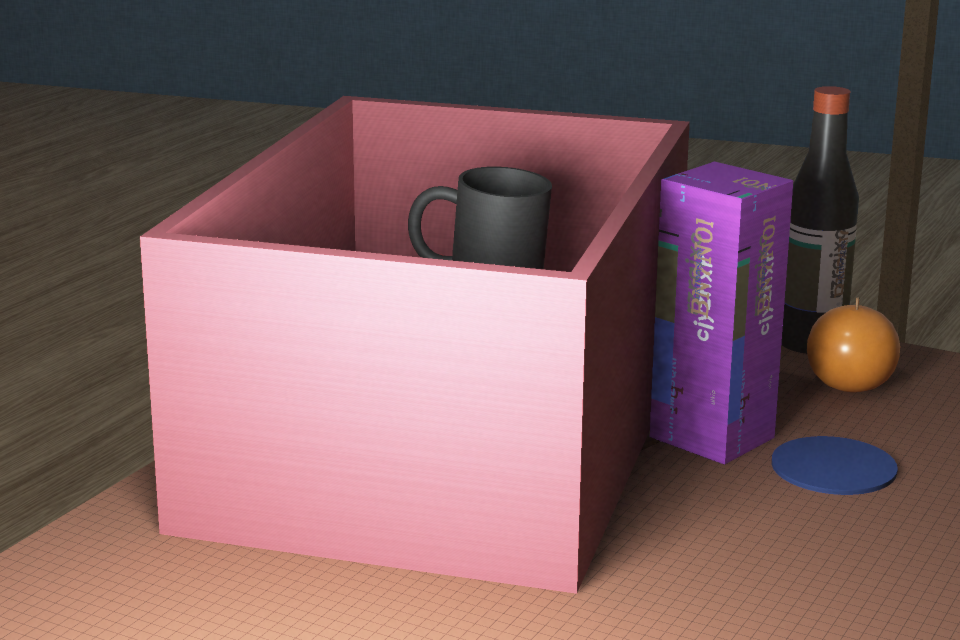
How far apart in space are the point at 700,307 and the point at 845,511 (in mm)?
184

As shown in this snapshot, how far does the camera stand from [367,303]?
113.9cm

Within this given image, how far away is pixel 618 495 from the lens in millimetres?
1297

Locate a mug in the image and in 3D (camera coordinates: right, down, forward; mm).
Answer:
(491,217), at (8, -74, 1287)

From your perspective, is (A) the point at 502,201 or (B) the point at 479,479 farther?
(A) the point at 502,201

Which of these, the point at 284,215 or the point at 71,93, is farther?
the point at 71,93

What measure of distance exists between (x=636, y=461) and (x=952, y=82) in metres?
3.695

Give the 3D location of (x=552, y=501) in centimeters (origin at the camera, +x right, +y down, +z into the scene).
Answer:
(4.7, 11.8, 115.3)

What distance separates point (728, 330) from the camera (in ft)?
4.326

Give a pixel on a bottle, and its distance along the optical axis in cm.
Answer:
(821, 223), 152.4 cm

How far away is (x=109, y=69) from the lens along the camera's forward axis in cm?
550.1

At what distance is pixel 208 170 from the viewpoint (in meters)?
4.711

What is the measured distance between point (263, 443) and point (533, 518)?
7.50 inches

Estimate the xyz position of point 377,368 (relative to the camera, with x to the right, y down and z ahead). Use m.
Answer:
(-0.067, 0.032, 1.154)

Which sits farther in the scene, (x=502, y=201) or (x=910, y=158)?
(x=910, y=158)

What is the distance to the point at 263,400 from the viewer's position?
1.185 m

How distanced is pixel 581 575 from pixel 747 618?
114 mm

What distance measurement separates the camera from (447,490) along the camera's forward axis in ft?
3.843

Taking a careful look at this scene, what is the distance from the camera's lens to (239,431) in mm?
1199
